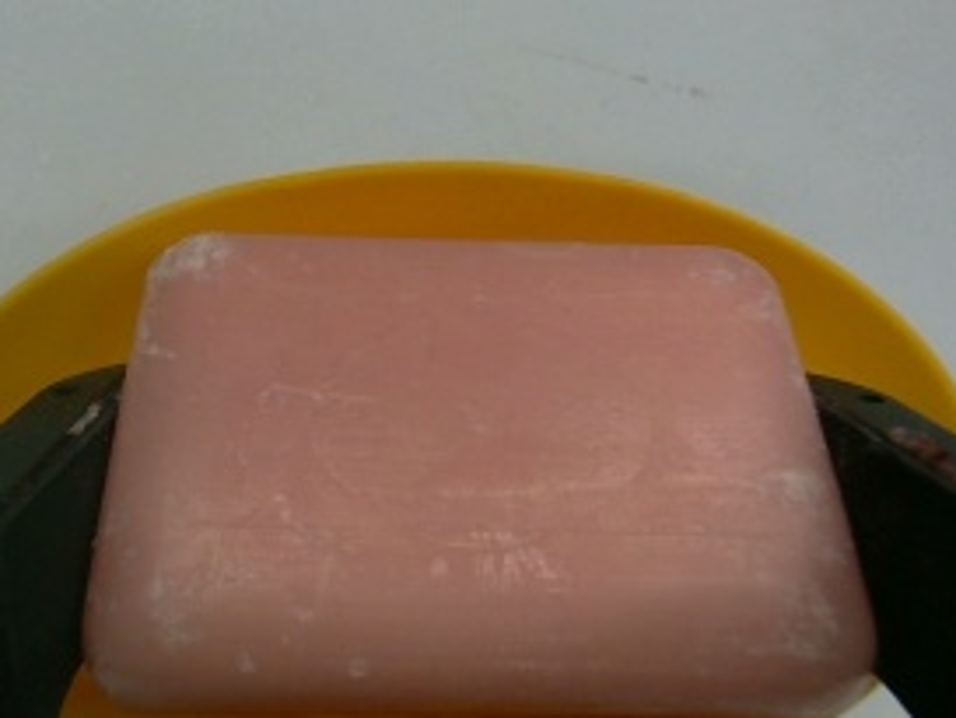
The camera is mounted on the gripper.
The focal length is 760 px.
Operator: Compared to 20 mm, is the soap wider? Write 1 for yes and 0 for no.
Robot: 1
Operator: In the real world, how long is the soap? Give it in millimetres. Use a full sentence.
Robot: The overall length of the soap works out to 72 mm.
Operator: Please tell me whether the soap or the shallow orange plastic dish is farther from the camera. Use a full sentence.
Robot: When the soap and the shallow orange plastic dish are compared by camera distance, the farther is the shallow orange plastic dish.
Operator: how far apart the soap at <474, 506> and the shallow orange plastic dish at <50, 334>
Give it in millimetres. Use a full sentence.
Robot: distance from the soap at <474, 506> to the shallow orange plastic dish at <50, 334> is roughly 57 mm
